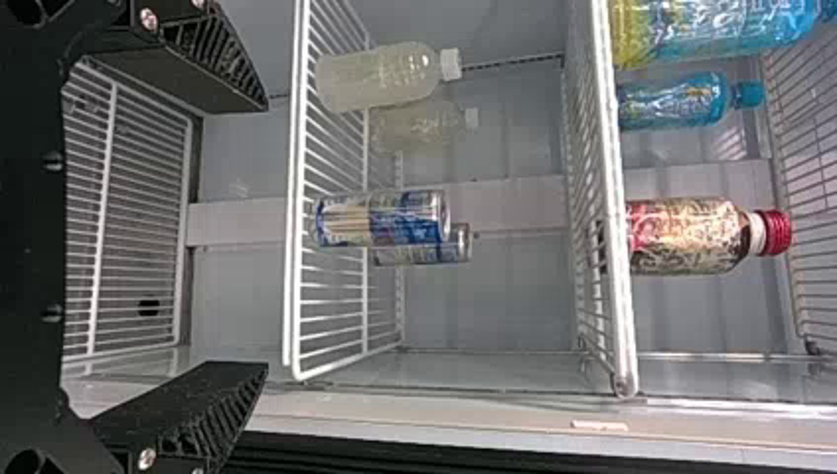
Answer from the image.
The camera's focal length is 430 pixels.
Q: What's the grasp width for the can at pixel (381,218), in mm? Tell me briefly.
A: A grasp on the can at pixel (381,218) requires a jaw opening of about 52 millimeters.
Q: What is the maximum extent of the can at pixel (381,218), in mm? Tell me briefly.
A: The real-world length of the can at pixel (381,218) comes to approximately 133 millimeters.
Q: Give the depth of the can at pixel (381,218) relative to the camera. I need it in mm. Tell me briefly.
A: The range from the camera to the can at pixel (381,218) is 410 millimeters.
